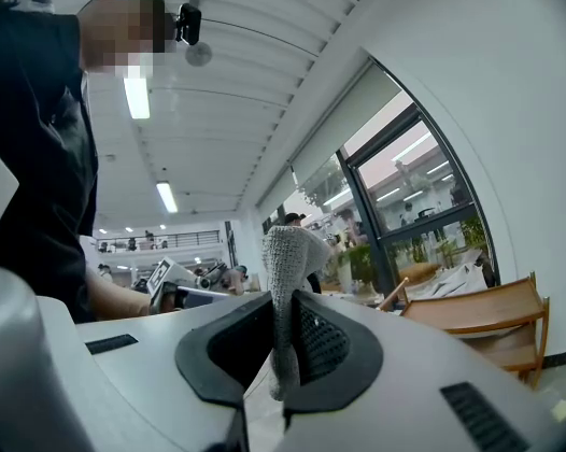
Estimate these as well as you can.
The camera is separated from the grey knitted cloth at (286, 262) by 0.10 meters.
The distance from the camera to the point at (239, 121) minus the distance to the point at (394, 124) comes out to 0.79 meters.
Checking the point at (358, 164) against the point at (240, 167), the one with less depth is the point at (358, 164).
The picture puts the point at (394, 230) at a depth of 1.24 meters.
